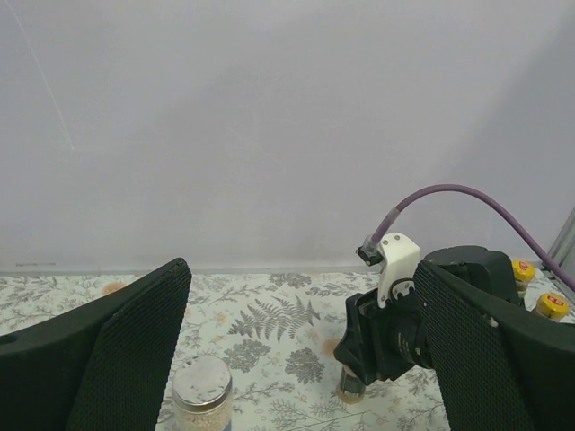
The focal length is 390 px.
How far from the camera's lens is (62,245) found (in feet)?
2.276

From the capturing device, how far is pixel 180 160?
0.630m

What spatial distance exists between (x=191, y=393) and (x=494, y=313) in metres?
0.344

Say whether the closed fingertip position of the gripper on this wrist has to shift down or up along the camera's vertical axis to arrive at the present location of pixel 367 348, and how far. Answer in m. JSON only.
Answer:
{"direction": "down", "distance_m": 0.124}

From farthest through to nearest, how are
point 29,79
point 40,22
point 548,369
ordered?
point 29,79 → point 40,22 → point 548,369

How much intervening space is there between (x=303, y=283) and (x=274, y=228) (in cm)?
11.7

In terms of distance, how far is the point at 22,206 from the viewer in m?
0.646

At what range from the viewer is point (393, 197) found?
2.349 feet

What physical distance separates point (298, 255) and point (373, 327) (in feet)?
1.234

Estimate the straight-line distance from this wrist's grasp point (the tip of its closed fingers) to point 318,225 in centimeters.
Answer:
58.7

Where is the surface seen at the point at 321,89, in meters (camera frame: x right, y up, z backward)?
(0.052, 0.193, -0.592)

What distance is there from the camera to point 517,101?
0.636m

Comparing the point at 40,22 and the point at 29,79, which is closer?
the point at 40,22

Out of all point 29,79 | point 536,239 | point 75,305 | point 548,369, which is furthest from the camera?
point 536,239

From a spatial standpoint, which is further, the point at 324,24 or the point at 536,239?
the point at 536,239

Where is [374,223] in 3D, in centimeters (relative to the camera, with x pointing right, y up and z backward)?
(17.0, -1.5, -74.6)

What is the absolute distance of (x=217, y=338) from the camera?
1.993 feet

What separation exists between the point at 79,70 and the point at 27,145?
147mm

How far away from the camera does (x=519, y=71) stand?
1.995 ft

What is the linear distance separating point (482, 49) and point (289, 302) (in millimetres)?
520

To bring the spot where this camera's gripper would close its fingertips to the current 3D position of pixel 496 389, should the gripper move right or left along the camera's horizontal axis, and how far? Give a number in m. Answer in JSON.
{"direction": "right", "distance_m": 0.042}

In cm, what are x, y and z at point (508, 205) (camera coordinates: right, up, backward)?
(45.2, 2.1, -76.0)

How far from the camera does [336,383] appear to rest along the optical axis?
55.3 cm

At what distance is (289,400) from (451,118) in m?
0.515

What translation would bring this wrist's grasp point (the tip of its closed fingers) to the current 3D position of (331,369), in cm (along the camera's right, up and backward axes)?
(6.1, -21.1, -42.5)

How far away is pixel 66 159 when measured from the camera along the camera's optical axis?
0.610 metres

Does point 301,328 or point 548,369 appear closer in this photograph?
point 548,369
